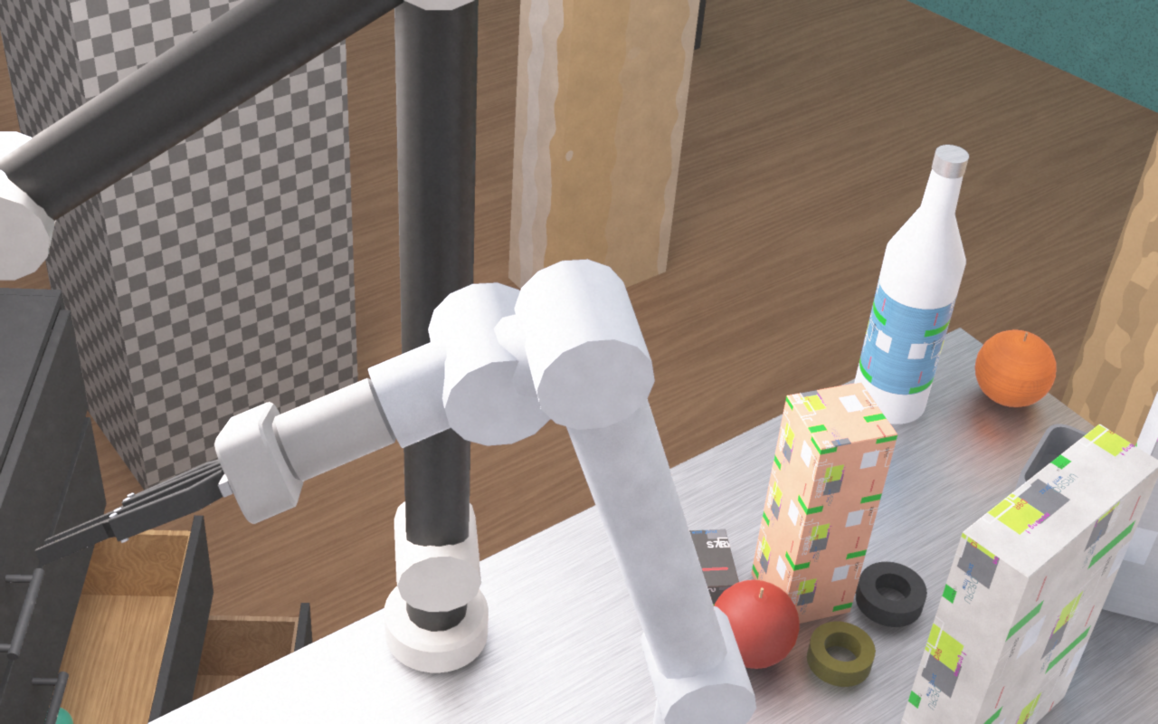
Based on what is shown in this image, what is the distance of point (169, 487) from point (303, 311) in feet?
5.669

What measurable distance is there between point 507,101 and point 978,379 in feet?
7.538

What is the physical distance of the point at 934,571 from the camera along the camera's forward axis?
144.7 centimetres

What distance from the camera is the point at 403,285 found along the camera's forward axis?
1.091 meters

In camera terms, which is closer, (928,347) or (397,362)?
(397,362)

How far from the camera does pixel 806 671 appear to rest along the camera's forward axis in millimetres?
1349

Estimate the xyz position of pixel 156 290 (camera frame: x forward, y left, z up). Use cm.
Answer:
(244.2, 65.6, 11.2)

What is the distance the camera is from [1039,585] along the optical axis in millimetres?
1097

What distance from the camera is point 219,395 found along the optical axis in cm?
264.9

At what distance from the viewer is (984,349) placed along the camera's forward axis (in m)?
1.610

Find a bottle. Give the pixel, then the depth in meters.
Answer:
[915, 297], 1.494 meters

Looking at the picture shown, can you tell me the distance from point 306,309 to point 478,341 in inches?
70.25

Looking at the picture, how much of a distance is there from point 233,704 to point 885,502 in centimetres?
63.7

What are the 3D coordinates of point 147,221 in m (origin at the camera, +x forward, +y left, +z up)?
(2.357, 0.647, 0.211)

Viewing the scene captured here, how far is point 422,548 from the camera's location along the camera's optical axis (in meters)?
1.245

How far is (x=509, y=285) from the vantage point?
320.7cm

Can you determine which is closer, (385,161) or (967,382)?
(967,382)

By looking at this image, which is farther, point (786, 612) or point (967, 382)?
point (967, 382)
